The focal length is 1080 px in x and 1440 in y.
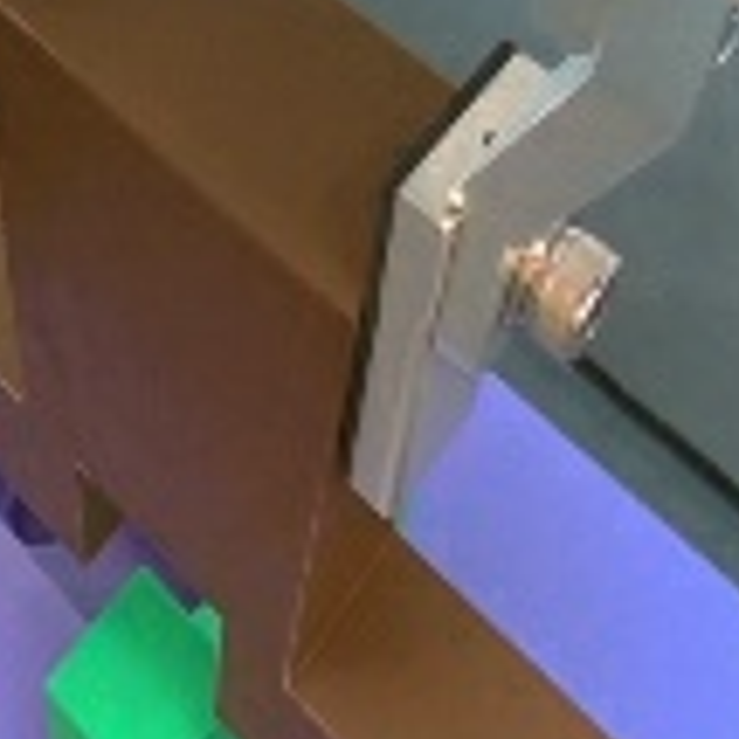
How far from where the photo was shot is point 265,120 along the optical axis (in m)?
0.126

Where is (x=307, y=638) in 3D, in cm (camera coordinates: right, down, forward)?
(-1.0, 3.1, 16.7)

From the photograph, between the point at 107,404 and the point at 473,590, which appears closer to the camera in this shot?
the point at 107,404

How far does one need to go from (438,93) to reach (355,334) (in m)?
0.028

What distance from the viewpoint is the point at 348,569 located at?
17.0 centimetres

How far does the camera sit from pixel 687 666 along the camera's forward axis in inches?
12.12

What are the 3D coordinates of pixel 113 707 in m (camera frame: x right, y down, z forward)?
(-0.051, 0.051, 0.210)

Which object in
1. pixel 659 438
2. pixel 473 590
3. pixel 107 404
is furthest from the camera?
pixel 659 438

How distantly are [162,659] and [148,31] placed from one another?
0.117m

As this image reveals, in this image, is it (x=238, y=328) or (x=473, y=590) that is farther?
(x=473, y=590)

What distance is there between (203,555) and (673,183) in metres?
0.282

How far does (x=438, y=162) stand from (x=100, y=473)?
9.1cm

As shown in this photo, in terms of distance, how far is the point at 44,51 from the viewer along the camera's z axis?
0.416ft

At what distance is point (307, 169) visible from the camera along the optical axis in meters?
0.123

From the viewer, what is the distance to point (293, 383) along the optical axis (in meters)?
0.126

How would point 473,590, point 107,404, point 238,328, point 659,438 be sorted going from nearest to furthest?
1. point 238,328
2. point 107,404
3. point 473,590
4. point 659,438

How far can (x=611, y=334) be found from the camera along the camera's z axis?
0.416 meters

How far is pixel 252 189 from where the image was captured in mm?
120

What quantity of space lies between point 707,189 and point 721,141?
0.041 ft

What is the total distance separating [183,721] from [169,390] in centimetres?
8.4

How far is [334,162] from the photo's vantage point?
124 mm

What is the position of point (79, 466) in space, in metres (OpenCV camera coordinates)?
(-0.050, 0.012, 0.181)
